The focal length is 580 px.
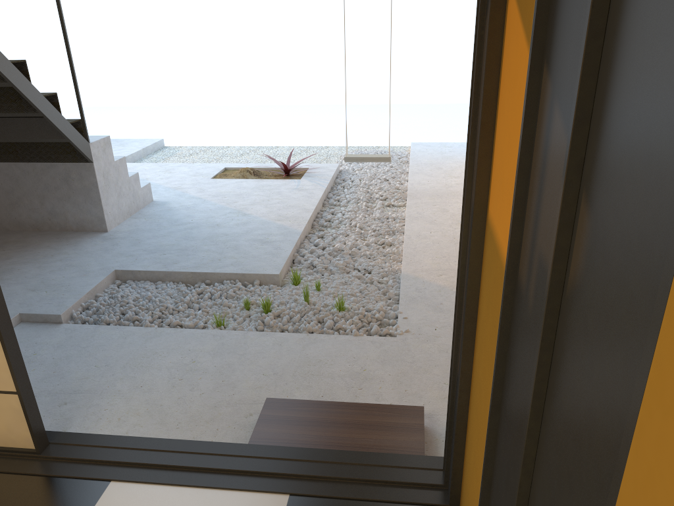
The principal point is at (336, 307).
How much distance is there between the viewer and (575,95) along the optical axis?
0.70 m

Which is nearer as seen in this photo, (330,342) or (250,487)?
(250,487)

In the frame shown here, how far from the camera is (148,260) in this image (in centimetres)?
428

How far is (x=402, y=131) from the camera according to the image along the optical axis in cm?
1305

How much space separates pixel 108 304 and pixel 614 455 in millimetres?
3634

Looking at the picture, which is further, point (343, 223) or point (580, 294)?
point (343, 223)

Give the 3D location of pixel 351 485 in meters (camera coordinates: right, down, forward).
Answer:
(0.05, 0.63, 2.06)

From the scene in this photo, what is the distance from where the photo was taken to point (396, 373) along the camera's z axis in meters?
2.95

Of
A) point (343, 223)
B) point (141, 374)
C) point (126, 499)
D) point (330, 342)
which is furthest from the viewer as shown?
point (343, 223)

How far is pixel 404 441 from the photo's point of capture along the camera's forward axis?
2.32 metres

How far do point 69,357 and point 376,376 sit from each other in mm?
1682

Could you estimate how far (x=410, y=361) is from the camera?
120 inches

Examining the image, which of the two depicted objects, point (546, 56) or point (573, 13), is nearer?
point (573, 13)

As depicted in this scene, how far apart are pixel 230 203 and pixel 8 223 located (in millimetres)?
1901

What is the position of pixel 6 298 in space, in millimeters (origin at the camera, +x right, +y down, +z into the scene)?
(-2133, -63, 3747)

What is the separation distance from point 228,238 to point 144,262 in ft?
2.33

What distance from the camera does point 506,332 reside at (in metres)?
1.23

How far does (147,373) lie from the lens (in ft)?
9.88

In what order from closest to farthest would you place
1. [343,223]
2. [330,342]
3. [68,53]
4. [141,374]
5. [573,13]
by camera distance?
[573,13] < [141,374] < [330,342] < [68,53] < [343,223]

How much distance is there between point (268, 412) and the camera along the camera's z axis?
2.52m

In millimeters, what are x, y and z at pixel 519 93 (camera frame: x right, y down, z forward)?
(342, -401, 1088)

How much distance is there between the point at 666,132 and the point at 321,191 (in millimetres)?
5492

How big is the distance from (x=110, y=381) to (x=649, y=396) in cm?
287
